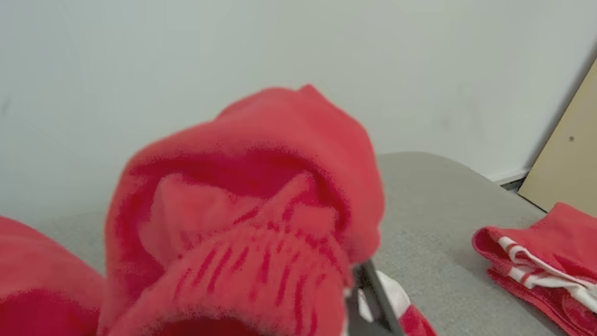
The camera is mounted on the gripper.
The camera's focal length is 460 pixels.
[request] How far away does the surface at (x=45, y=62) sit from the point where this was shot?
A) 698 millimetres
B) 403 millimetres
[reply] B
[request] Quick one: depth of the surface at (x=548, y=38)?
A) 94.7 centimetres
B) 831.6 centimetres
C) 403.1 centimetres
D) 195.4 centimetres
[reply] A
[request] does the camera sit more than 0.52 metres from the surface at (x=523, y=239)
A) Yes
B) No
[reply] B
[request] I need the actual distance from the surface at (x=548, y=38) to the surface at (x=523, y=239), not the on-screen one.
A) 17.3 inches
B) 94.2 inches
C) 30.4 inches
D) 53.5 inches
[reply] C
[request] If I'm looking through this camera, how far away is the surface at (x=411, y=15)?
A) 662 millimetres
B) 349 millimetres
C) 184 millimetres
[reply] A
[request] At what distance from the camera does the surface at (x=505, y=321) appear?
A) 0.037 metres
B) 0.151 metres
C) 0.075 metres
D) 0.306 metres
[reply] D
